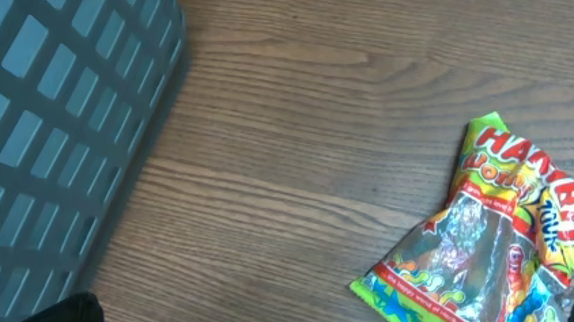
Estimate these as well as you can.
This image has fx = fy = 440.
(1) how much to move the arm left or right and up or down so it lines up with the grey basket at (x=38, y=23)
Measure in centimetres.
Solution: Left 13.0 cm; up 4.2 cm.
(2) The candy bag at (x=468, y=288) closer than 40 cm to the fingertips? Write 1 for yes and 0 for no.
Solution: 1
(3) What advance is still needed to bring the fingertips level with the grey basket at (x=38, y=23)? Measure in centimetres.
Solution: 13.2 cm.
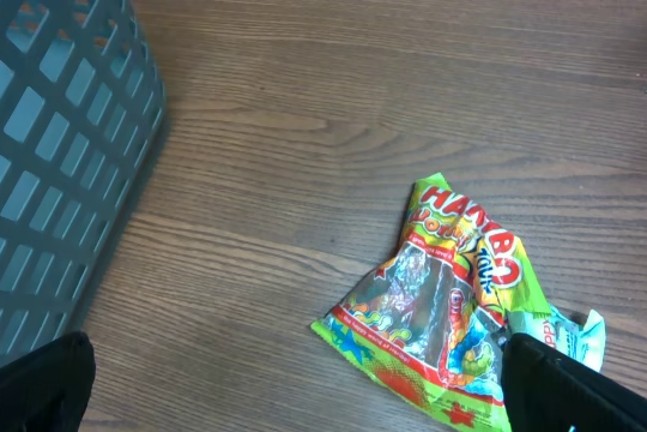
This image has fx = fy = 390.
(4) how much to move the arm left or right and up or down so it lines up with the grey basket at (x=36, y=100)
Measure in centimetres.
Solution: Left 13.2 cm; up 3.9 cm.
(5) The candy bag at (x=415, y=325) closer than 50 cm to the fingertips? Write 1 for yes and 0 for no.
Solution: 1
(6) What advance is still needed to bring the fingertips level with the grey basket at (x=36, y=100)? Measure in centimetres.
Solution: 13.3 cm.
